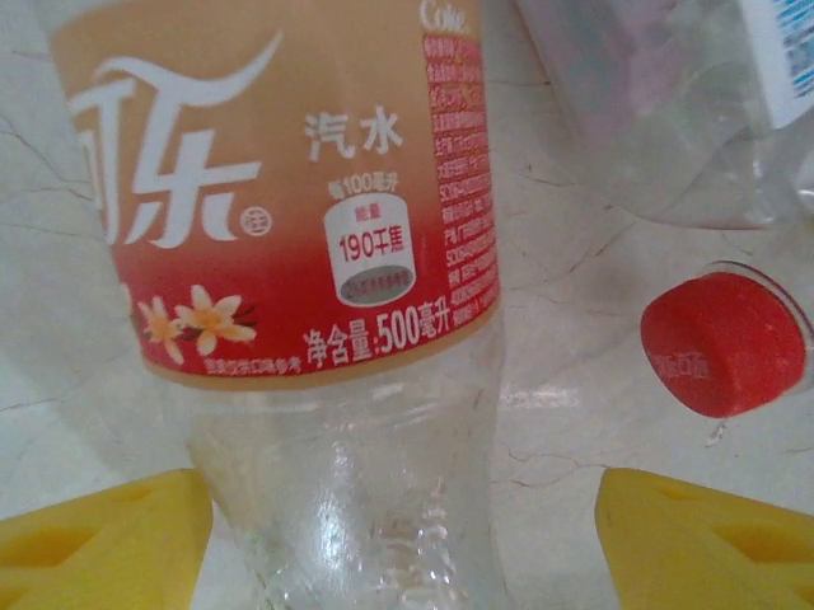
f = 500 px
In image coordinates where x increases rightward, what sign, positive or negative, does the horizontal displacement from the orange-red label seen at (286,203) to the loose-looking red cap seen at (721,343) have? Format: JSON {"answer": "positive"}
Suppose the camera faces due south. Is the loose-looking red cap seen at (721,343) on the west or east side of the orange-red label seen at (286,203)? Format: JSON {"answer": "west"}
